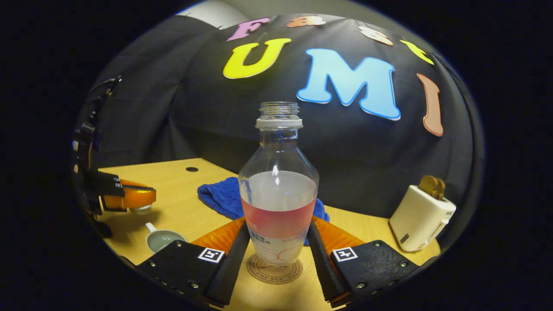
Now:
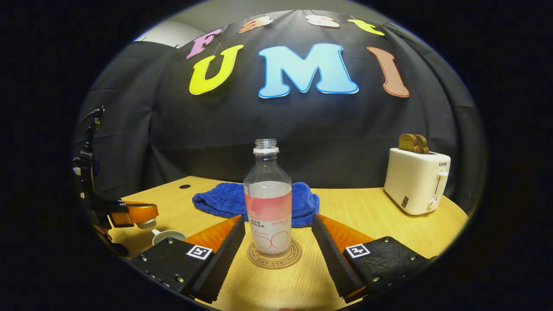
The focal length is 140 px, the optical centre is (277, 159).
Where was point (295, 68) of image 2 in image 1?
[342, 77]
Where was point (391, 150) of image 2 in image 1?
[410, 187]
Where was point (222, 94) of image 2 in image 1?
[257, 85]
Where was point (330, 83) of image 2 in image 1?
[374, 103]
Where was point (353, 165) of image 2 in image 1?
[369, 191]
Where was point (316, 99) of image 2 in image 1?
[355, 116]
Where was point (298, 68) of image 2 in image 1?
[345, 78]
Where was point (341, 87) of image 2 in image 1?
[383, 110]
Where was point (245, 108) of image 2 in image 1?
hidden
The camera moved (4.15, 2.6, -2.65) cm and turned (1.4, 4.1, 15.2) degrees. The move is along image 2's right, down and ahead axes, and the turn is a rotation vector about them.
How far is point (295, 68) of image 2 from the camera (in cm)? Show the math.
In image 1: (342, 77)
Lens distortion: too large to triangulate
Depth by eye: about 41.1 cm
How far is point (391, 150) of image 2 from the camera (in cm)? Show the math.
In image 1: (410, 187)
Lens distortion: too large to triangulate
Depth by eye: about 31.7 cm
